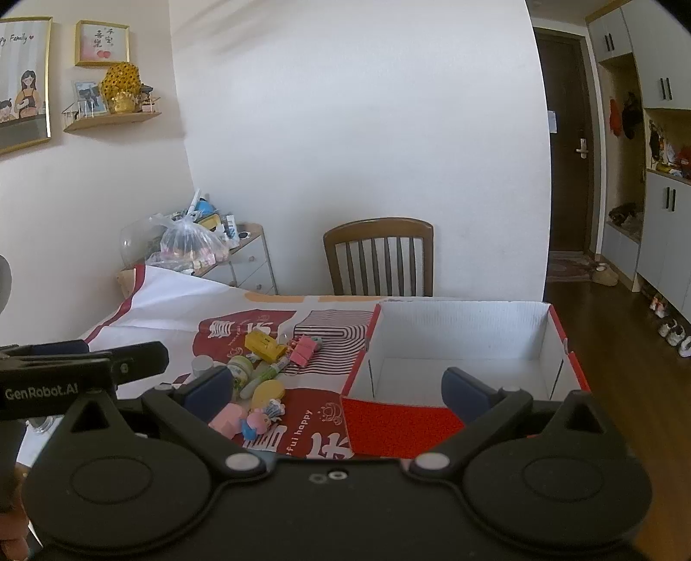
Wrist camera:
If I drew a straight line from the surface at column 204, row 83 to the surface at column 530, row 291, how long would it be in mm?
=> The distance is about 1799 millimeters.
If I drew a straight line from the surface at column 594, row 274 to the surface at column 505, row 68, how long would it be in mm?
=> The distance is about 1944 millimeters.
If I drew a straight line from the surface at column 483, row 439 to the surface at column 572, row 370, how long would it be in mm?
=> The distance is about 344 millimeters.
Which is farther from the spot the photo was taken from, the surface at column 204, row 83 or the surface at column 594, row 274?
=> The surface at column 594, row 274 is the more distant one.
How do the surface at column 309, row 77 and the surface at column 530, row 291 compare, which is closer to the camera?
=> That would be the surface at column 309, row 77.
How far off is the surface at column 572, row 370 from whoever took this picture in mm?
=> It's about 300 millimeters away.
